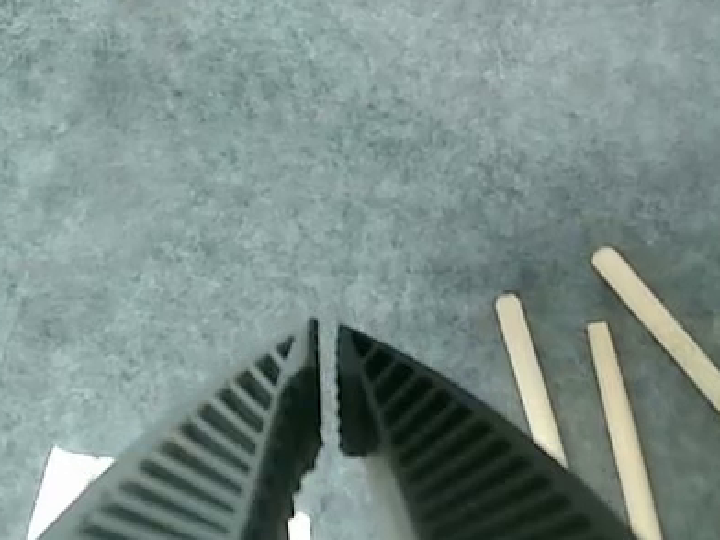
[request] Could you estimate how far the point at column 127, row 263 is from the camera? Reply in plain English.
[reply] Around 19.8 cm.
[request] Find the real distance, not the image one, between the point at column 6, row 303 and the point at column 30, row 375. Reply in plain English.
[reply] Roughly 1.8 cm in a straight line.
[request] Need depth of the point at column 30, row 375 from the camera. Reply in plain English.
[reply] Around 19.9 cm.
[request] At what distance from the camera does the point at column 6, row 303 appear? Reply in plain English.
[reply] About 20.0 cm.
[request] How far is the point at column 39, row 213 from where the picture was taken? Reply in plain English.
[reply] 20.0 cm or so.
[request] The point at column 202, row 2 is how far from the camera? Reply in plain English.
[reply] About 19.8 cm.
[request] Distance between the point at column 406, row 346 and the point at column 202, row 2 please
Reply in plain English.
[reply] Around 9.6 cm, point to point.
